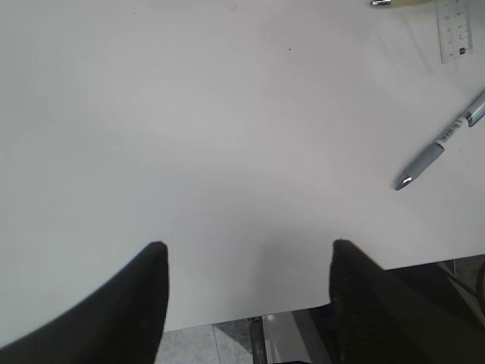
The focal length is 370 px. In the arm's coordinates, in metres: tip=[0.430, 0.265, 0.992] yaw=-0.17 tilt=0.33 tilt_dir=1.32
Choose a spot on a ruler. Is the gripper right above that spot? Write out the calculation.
Ruler: at (458, 18)
Spot straight below the gripper: (239, 195)
Error right in the picture ≈ 0.202 m
Error up in the picture ≈ 0.165 m
Picture right, in the arm's axes = (cos(yaw), sin(yaw)) = (cos(-0.17), sin(-0.17)) = (0.986, -0.169)
Picture up, in the arm's axes = (-sin(yaw), cos(yaw)) = (0.169, 0.986)
Move = error right · picture right + error up · picture up = 0.202 · (0.986, -0.169) + 0.165 · (0.169, 0.986) = (0.227, 0.129) m
Target = tip + move = (0.430, 0.265) + (0.227, 0.129) = (0.657, 0.394) m
Length of the move = √(0.227² + 0.129²) = 0.261 m
Lined up (within 0.02 m)? 0.261 ≥ 0.02, so no
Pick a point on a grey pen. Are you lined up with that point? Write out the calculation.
Grey pen: at (470, 117)
Spot straight below the gripper: (239, 195)
Error right in the picture ≈ 0.212 m
Error up in the picture ≈ 0.073 m
Picture right, in the arm's axes = (cos(yaw), sin(yaw)) = (cos(-0.17), sin(-0.17)) = (0.986, -0.169)
Picture up, in the arm's axes = (-sin(yaw), cos(yaw)) = (0.169, 0.986)
Move = error right · picture right + error up · picture up = 0.212 · (0.986, -0.169) + 0.073 · (0.169, 0.986) = (0.221, 0.036) m
Target = tip + move = (0.430, 0.265) + (0.221, 0.036) = (0.651, 0.301) m
Length of the move = √(0.221² + 0.036²) = 0.224 m
Lined up (within 0.02 m)? 0.224 ≥ 0.02, so no
